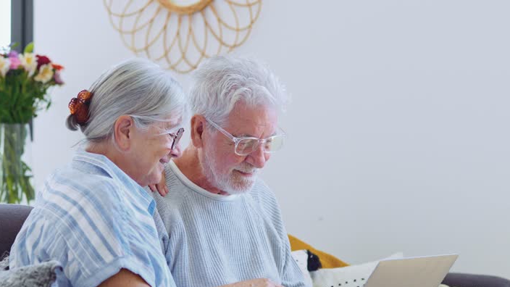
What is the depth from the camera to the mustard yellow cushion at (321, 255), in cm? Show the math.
Edge pixels: (287, 235), (347, 265)
Physical size across the view ~ 22.3 cm
Apparent size = sqrt((347 - 287)**2 + (265 - 235)**2) = 67 px
Focal length ~ 690 px
Depth = focal length * physical size / apparent size = 690 * 22.3 / 67 = 229.7 cm
